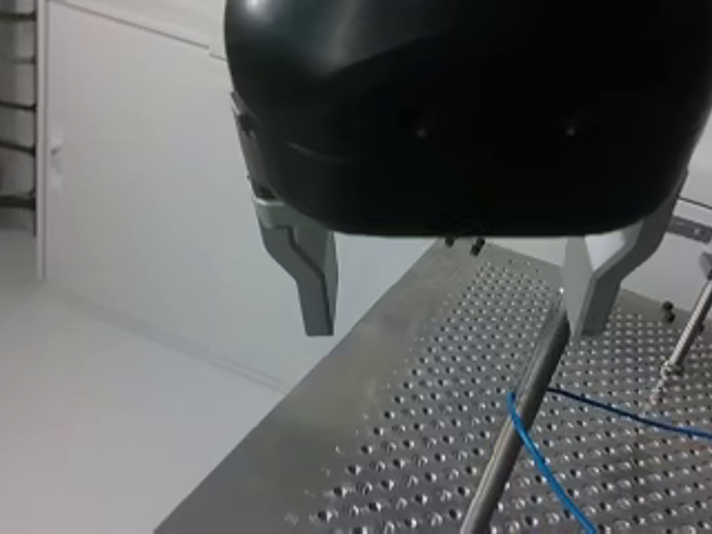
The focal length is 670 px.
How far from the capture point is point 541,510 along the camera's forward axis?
37.3 centimetres

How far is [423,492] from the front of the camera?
367 millimetres

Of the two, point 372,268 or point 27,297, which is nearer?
point 372,268

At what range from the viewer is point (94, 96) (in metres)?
1.458

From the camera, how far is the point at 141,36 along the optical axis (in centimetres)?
136.7

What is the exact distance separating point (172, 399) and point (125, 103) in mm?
616

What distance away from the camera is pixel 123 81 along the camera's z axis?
141.7 cm

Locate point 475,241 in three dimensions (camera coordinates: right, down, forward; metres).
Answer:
(0.134, -0.029, 0.753)

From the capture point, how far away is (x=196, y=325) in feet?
5.136

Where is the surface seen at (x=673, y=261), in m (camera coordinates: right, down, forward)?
(0.538, -0.010, 1.117)

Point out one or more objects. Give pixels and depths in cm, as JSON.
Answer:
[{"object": "upright post", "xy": [503, 452], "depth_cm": 29.3}]

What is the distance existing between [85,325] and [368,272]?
2.304 feet

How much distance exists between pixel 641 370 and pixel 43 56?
4.503 ft

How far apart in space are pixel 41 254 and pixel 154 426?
22.85 inches

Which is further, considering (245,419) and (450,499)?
(245,419)

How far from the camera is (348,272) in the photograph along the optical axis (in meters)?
1.368

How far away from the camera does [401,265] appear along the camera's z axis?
1.317 metres

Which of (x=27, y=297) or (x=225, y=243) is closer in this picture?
(x=225, y=243)
